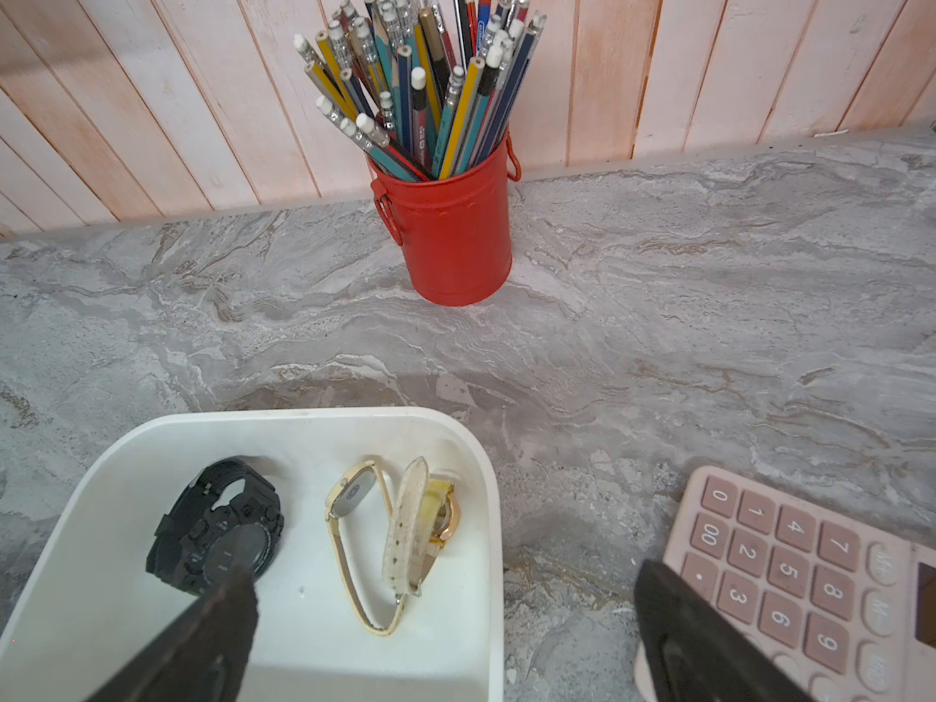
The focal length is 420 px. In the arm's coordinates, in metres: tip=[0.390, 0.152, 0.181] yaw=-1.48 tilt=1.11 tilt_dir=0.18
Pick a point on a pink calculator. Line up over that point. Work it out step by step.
Pink calculator: at (853, 597)
Spot straight below the gripper: (498, 631)
Gap right in the image ~ 0.162 m
Gap up in the image ~ 0.014 m
Image right, in the arm's axes = (cos(yaw), sin(yaw)) = (cos(-1.48), sin(-1.48)) = (0.091, -0.996)
Image up, in the arm's axes = (-sin(yaw), cos(yaw)) = (0.996, 0.091)
Move = gap right * image right + gap up * image up = 0.162 * (0.091, -0.996) + 0.014 * (0.996, 0.091) = (0.029, -0.160) m
Target = tip + move = (0.390, 0.152) + (0.029, -0.160) = (0.419, -0.008) m
Distance to move = sqrt(0.029**2 + (-0.160)**2) = 0.163 m
Lined up to begin with (within 0.02 m)? 0.163 >= 0.02, so no
